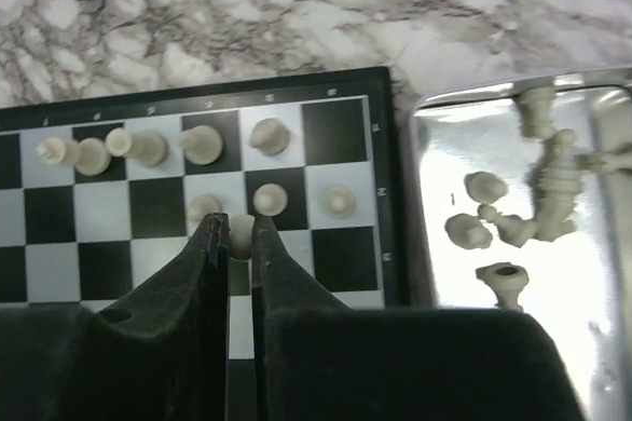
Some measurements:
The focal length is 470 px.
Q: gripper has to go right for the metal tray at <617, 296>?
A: Yep
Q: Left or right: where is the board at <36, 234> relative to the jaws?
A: Left for the board at <36, 234>.
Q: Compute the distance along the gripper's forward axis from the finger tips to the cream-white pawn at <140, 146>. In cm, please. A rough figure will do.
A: Around 8 centimetres forward.
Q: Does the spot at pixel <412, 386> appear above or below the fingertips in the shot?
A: The spot at pixel <412, 386> appears below the fingertips in the shot.
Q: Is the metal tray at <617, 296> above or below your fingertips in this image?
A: The metal tray at <617, 296> appears below the fingertips in the image.
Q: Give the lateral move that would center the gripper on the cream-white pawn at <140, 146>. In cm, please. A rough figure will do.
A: Looks like 6 centimetres to the left.
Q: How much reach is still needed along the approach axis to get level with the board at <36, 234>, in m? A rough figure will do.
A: 0.06 metres forward.
